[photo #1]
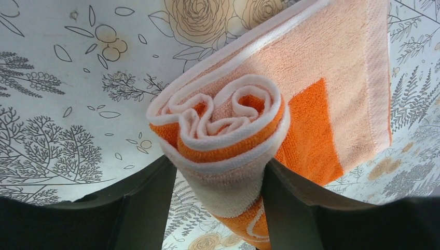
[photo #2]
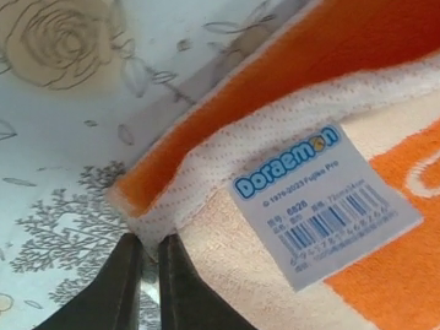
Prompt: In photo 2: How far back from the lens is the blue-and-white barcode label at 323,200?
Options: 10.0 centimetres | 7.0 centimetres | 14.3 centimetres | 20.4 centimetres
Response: 14.3 centimetres

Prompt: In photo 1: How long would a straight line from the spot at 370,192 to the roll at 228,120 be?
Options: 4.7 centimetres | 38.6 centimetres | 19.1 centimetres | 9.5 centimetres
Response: 38.6 centimetres

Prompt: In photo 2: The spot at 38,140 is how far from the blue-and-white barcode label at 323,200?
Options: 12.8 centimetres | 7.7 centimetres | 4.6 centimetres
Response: 7.7 centimetres

